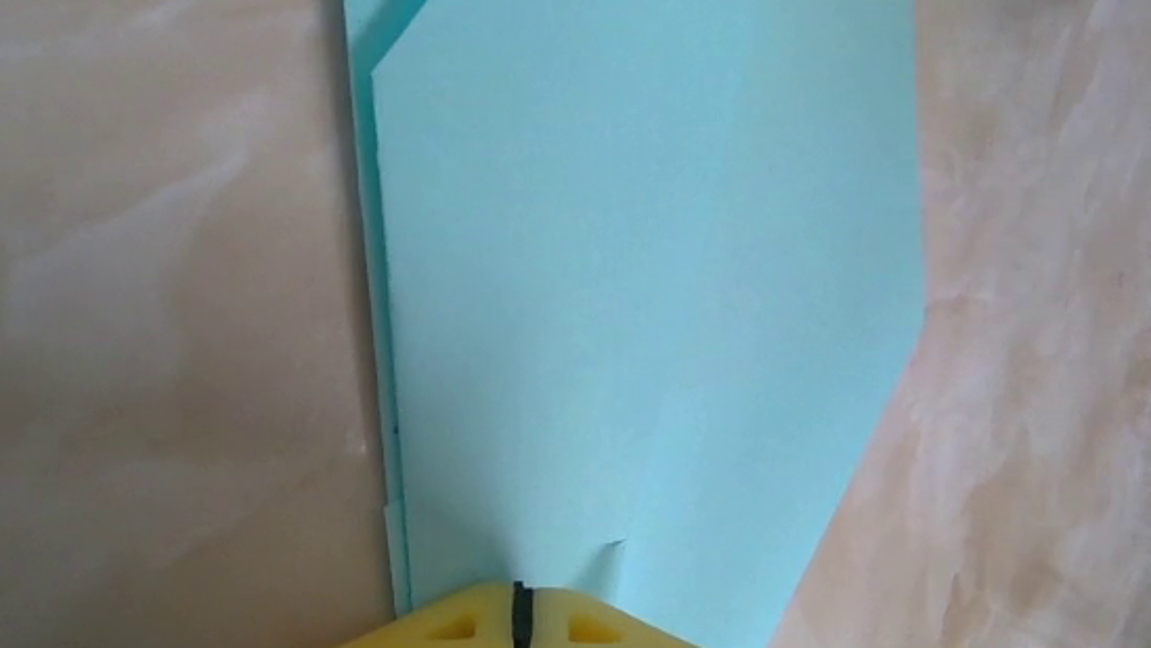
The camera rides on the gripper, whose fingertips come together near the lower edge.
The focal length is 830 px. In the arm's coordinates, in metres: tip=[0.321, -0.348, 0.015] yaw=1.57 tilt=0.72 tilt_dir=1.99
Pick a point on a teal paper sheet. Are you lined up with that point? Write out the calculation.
Teal paper sheet: pixel (634, 42)
Where the gripper would land if it went straight down: (506, 622)
Error right in the picture ≈ 0.016 m
Error up in the picture ≈ 0.066 m
Picture right, in the arm's axes = (cos(yaw), sin(yaw)) = (cos(1.57), sin(1.57)) = (0.001, 1.000)
Picture up, in the arm's axes = (-sin(yaw), cos(yaw)) = (-1.000, 0.001)
Move = error right × picture right + error up × picture up = 0.016 × (0.001, 1.000) + 0.066 × (-1.000, 0.001) = (-0.066, 0.016) m
Target = tip + move = (0.321, -0.348) + (-0.066, 0.016) = (0.255, -0.332) m
Length of the move = √((-0.066)² + 0.016²) = 0.068 m
Lined up (within 0.02 m)? 0.068 ≥ 0.02, so no
